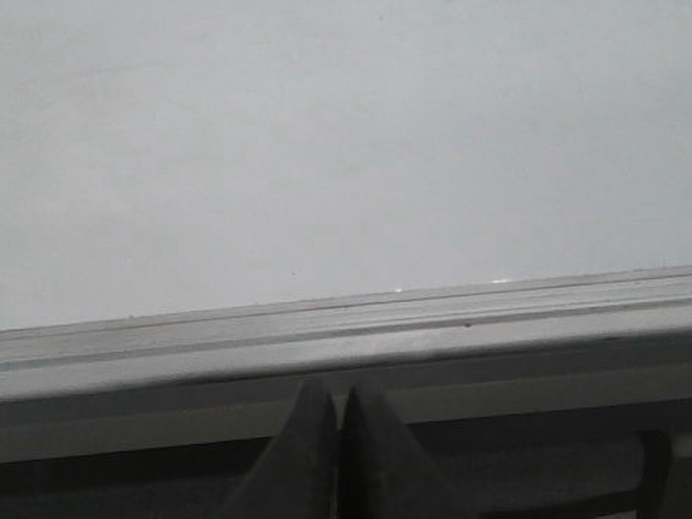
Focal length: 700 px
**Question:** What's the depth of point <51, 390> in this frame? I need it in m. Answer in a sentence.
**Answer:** The picture puts point <51, 390> at a depth of 0.196 metres.

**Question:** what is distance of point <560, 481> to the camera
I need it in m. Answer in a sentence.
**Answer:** Measured from the camera, point <560, 481> is 0.303 metres away.

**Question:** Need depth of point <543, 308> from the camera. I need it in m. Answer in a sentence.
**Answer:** The picture puts point <543, 308> at a depth of 0.202 metres.

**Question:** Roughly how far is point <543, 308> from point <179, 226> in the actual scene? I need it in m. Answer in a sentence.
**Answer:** The segment joining point <543, 308> and point <179, 226> has a length of 0.108 metres.

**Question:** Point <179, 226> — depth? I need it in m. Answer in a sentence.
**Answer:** From the viewpoint of this photo, point <179, 226> is 0.203 metres away.

